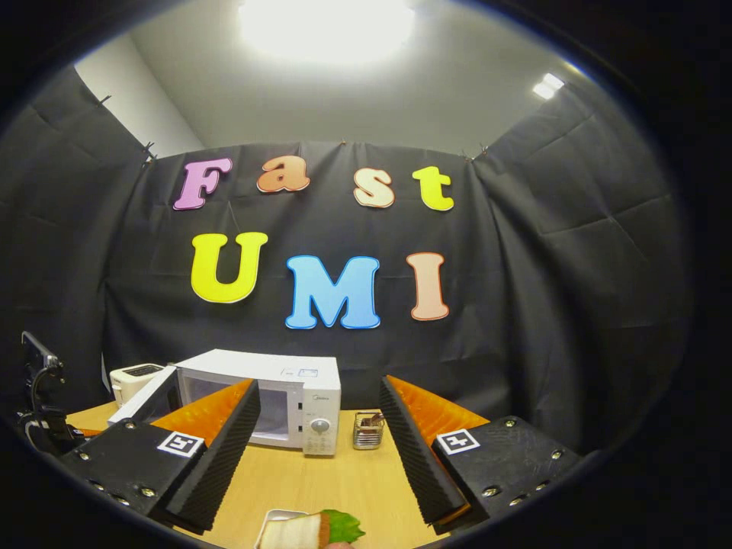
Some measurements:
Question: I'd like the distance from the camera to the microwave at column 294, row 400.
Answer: Depth: 44.8 cm.

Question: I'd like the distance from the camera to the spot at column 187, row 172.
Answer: Depth: 88.0 cm.

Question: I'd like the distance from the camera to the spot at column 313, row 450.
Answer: Depth: 41.8 cm.

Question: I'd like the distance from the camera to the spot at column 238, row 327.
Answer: Depth: 79.2 cm.

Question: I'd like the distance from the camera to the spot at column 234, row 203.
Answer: Depth: 89.6 cm.

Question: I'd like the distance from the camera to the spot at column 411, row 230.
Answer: Depth: 101.6 cm.

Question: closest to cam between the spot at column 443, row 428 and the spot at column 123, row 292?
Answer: The spot at column 443, row 428, by the look of it.

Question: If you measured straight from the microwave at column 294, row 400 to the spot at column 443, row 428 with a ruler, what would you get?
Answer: My estimate is 46.6 cm.

